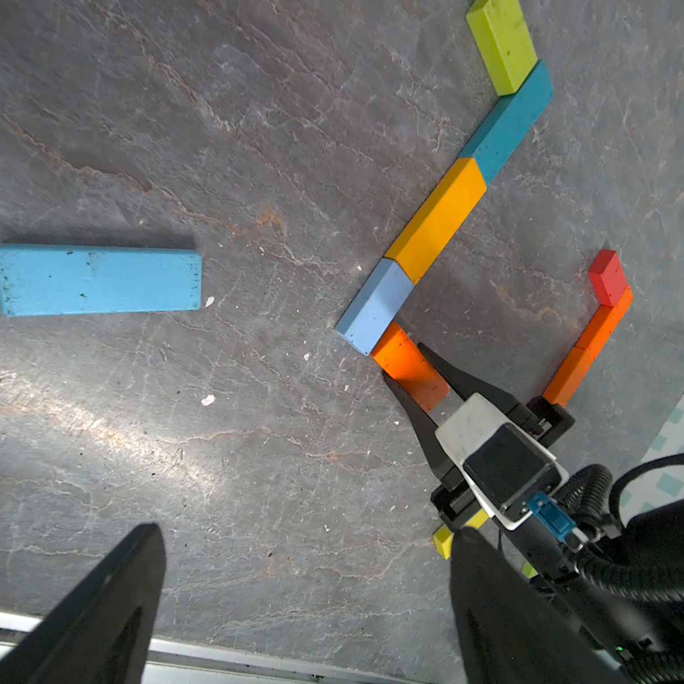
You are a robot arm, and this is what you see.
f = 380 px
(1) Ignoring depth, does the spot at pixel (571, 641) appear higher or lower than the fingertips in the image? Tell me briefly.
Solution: The spot at pixel (571, 641) is lower in the image.
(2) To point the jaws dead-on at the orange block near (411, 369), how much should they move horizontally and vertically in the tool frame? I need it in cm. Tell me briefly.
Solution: Go 8.5 cm right and 7.1 cm down.
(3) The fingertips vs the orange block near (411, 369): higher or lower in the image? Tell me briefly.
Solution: The fingertips are lower in the image.
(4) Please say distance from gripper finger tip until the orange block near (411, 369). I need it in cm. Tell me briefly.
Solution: About 22.1 cm from the orange block near (411, 369).
